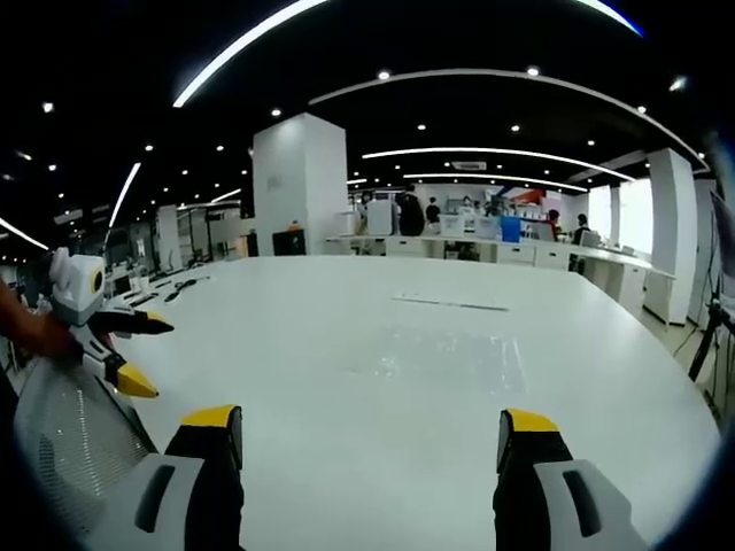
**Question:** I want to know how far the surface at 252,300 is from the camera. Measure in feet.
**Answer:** around 2.2 feet

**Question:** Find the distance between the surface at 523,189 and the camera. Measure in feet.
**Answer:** around 17.1 feet

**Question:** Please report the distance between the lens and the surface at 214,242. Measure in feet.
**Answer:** around 17.0 feet

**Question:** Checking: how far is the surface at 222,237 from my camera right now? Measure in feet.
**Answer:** around 17.5 feet

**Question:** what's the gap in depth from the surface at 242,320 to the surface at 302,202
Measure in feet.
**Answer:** around 7.0 feet

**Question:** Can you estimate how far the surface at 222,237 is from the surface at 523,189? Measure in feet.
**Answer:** around 26.6 feet

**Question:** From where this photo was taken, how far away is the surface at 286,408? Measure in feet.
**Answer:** around 0.9 feet

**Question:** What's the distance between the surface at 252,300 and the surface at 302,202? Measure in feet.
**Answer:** around 7.5 feet

